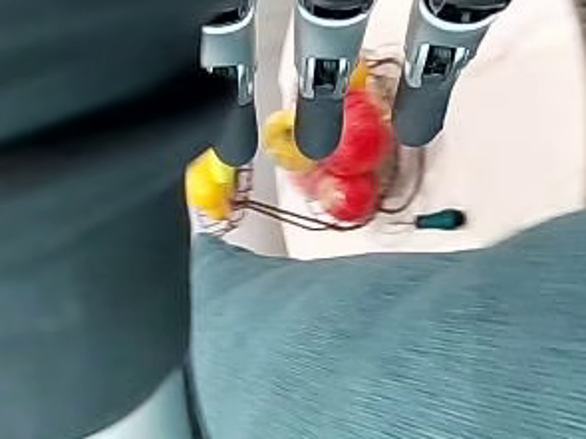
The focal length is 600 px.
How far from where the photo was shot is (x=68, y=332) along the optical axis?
2.44 inches

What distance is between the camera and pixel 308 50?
15.8 cm

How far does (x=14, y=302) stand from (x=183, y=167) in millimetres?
22

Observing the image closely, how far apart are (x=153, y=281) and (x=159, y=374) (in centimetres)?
1.3

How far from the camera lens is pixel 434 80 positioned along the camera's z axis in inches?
6.36

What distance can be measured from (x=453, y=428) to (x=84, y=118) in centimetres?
12.3

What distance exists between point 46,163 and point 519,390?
11.8 cm

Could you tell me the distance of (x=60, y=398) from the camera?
0.065m

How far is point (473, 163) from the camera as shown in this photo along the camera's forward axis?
23.87 inches

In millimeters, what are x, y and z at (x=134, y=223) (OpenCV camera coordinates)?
(-17, 0, 63)

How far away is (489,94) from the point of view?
578 millimetres

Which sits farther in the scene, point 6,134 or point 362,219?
point 362,219

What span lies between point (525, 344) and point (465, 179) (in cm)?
50.1

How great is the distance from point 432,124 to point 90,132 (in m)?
0.139

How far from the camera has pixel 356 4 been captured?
14.3cm

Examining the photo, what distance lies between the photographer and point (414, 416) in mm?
157

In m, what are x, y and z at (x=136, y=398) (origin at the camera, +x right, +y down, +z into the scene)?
(-0.018, 0.021, 0.070)

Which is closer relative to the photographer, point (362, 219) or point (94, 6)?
point (94, 6)

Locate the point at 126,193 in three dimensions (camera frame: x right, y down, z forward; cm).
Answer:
(-1.7, -0.3, 6.0)

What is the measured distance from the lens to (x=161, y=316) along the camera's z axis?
0.070 metres
